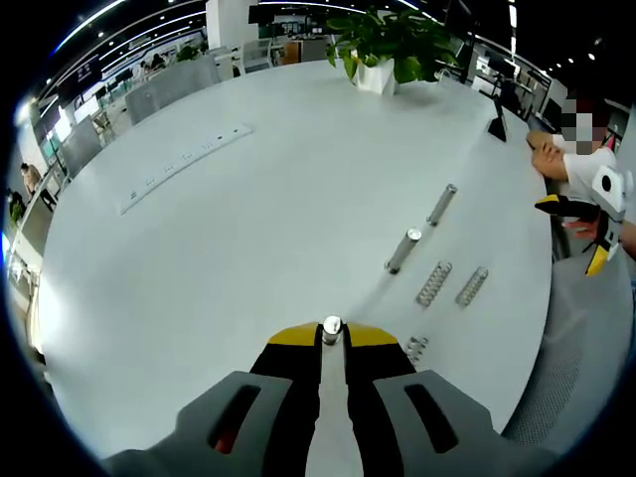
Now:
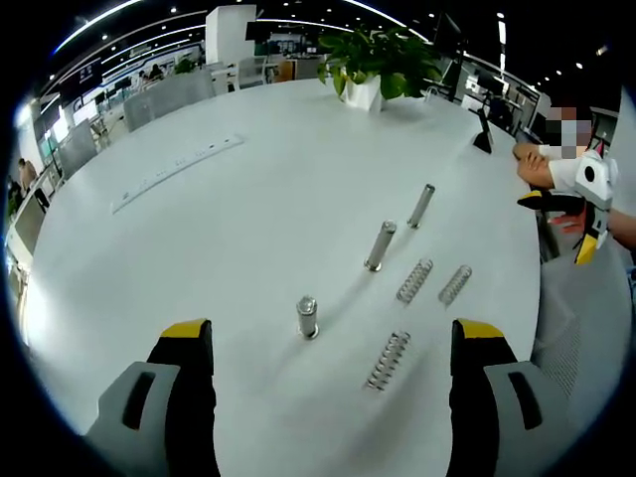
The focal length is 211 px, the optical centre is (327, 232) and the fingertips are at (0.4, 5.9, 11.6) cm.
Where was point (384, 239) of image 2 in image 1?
[407, 246]
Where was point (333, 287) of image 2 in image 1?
[354, 290]
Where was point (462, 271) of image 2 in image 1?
[479, 273]
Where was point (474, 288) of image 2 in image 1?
[490, 289]
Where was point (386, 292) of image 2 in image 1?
[406, 296]
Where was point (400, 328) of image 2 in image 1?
[419, 332]
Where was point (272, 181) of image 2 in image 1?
[286, 175]
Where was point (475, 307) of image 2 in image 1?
[489, 309]
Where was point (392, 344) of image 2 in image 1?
[410, 349]
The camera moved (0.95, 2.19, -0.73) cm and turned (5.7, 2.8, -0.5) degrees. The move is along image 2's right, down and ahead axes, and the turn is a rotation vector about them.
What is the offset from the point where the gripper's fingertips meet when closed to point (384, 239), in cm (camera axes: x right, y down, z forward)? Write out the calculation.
Match in image 1: (407, 246)
Lens distortion: small
With the camera's turn undone = (407, 246) rotated by (-5.7, -2.8, 0.5) degrees = (396, 268)
Shift in y = 268 - 239 = 29 px
Pixels from centre = 268 - 232 = 36 px
Depth = (focal length · move down - pixels from centre · move ahead) / shift = (211 · 2.19 - 36 · (-0.73)) / 29 = (462.09 - (-26.28)) / 29 = 488.37 / 29 = 16.8 cm
Right of the camera = (x - centre x) · depth / focal length = (384 - 327) · 16.8 / 211 = 4.5 cm
Down from the camera = (y - centre y) · depth / focal length = (239 - 232) · 16.8 / 211 = 0.6 cm
Offset = (right, down, depth) - fingertips = (4.5, 0.6, 16.8) - (0.4, 5.9, 11.6) = (4.1, -5.3, 5.2) cm
Is that point where the fingertips would close? no
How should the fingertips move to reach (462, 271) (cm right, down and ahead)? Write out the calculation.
Match in image 1: (479, 273)
Lens distortion: too large to triangulate
Depth ≈ 19.3 cm
Right of the camera ≈ 14.7 cm
Down from the camera ≈ 4.2 cm
Offset = (right, down, depth) - fingertips = (14.7, 4.2, 19.3) - (0.4, 5.9, 11.6) = (14.3, -1.7, 7.7) cm
Is that point where the fingertips would close? no
